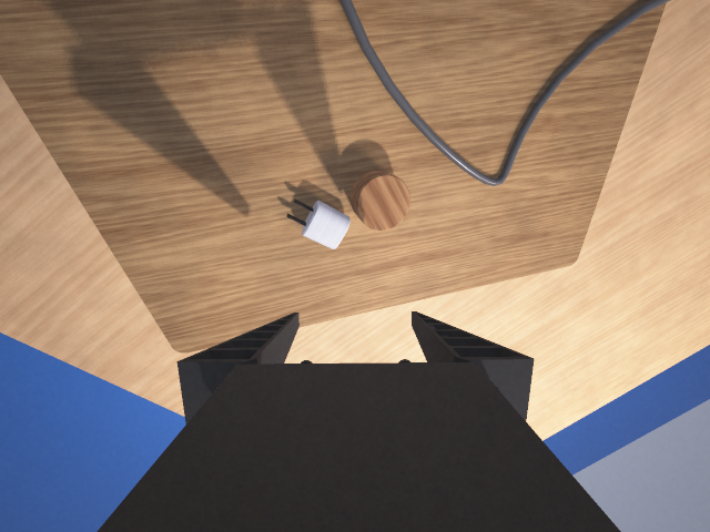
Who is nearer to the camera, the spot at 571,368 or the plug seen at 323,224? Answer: The plug seen at 323,224
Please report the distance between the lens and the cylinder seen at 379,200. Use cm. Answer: 18.5 centimetres
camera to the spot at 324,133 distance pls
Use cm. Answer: 18.1 centimetres
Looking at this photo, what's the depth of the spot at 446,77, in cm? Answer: 18.2 centimetres
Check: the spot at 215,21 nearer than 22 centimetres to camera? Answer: Yes
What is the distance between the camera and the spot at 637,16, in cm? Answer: 18.5 centimetres
